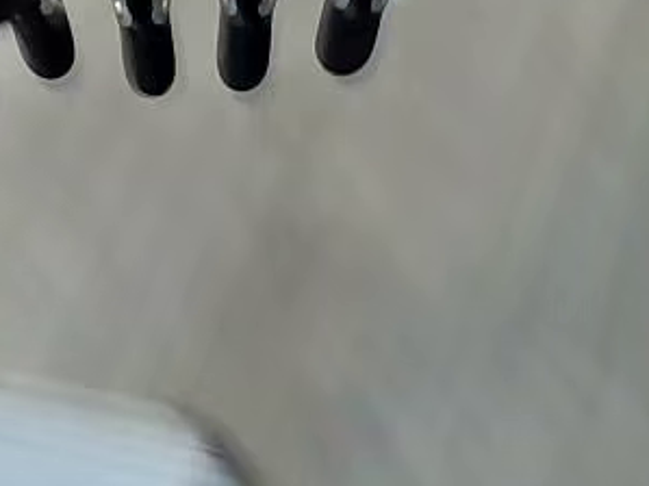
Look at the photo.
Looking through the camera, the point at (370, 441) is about 29.4 inches away.
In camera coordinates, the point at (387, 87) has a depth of 36.6 inches.
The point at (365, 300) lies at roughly 32.1 inches from the camera.
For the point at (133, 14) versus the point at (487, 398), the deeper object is the point at (487, 398).
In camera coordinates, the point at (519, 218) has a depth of 30.2 inches.
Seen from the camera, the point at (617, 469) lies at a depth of 25.1 inches.
